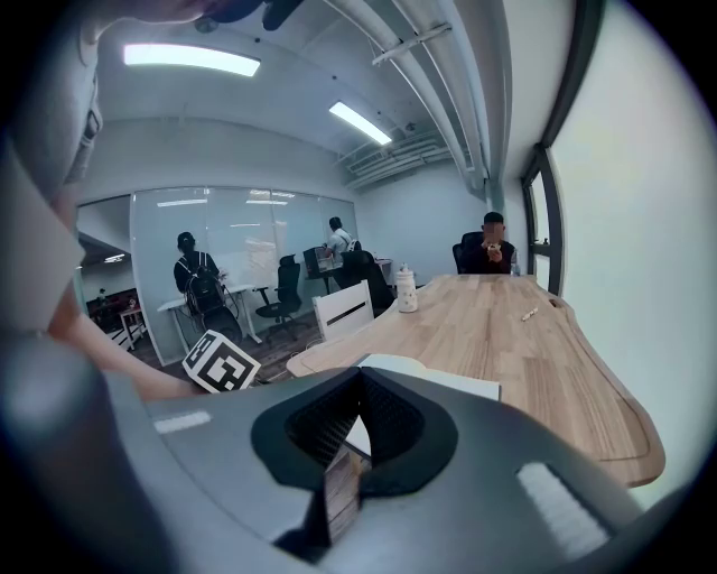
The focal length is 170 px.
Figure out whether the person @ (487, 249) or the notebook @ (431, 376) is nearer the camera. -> notebook
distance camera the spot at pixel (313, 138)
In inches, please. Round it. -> 100
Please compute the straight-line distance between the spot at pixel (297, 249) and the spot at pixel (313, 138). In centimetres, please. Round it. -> 218
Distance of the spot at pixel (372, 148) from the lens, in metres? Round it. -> 2.91
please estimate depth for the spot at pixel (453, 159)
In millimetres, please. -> 2571
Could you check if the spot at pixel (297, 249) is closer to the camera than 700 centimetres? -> Yep
